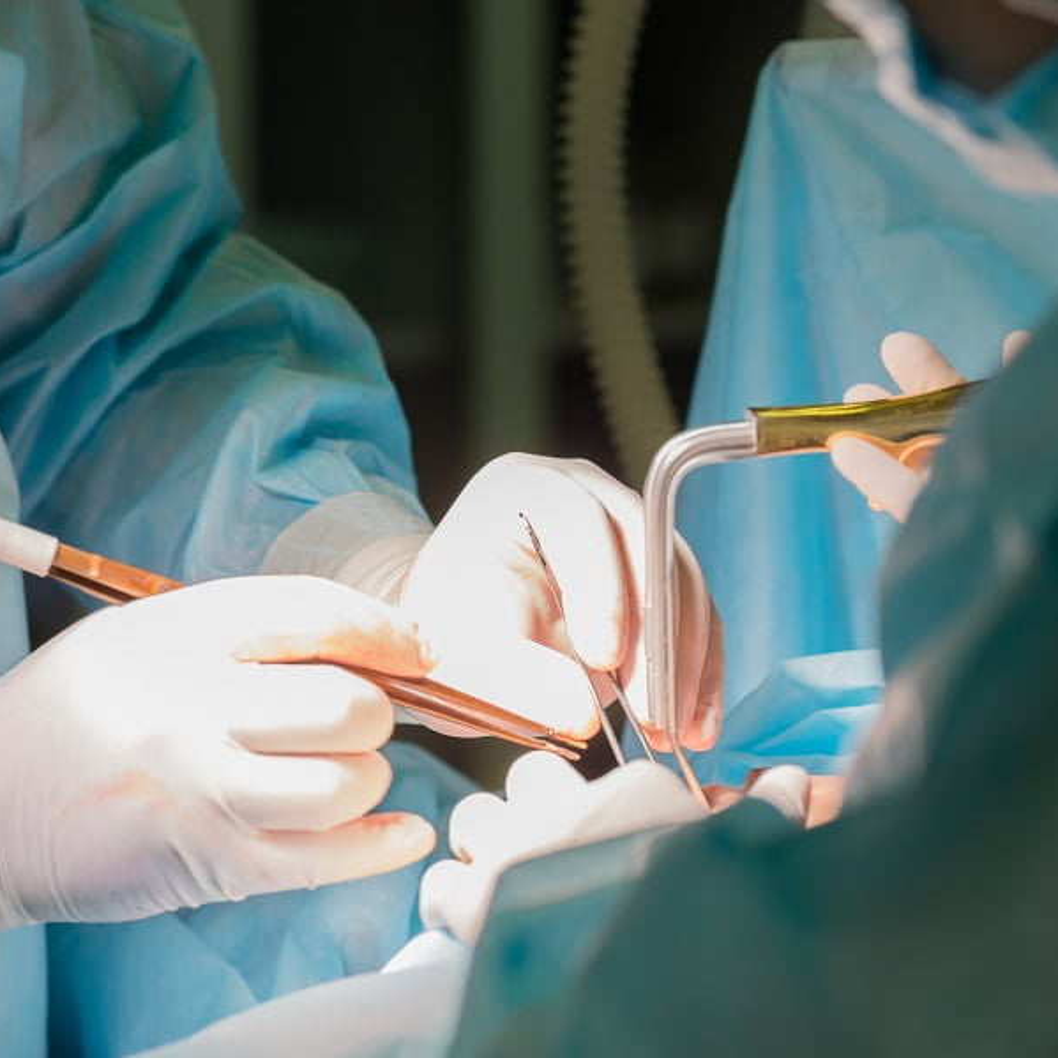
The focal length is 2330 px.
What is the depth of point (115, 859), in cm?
59.8
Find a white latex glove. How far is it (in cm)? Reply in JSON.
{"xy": [131, 769], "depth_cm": 59.5}
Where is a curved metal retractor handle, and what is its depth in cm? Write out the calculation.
Position in the image: (755, 442)
Edge pixels: (642, 735), (967, 382)
Size in the image = sqrt((967 - 642)^2 + (735 - 382)^2) = 480 px
Physical size ≈ 11.9 cm
Distance = focal length * physical size / size in the image = 2330 * 11.9 / 480 = 57.8 cm
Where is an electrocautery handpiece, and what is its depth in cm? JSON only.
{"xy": [105, 574], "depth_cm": 64.5}
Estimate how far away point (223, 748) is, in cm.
59.3
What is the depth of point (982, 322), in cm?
67.7
